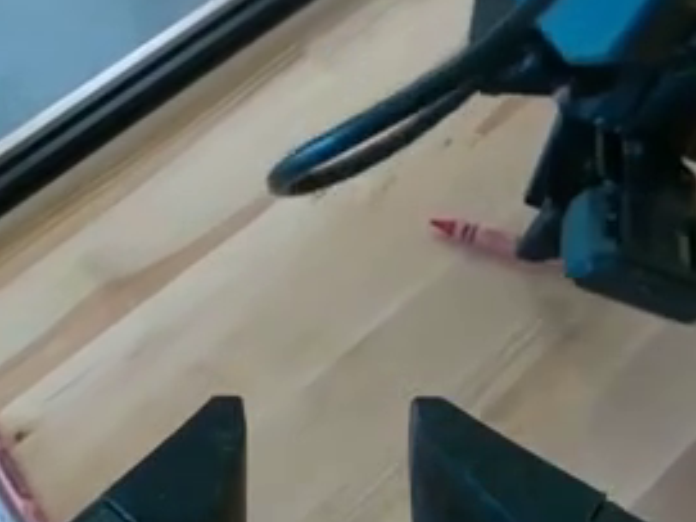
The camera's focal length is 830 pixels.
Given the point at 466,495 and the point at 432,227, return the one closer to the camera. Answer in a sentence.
It's the point at 466,495.
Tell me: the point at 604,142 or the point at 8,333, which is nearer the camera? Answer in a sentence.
The point at 604,142 is in front.
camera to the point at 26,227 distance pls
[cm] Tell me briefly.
Around 43 centimeters.
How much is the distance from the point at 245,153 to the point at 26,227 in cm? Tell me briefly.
Roughly 12 centimeters.
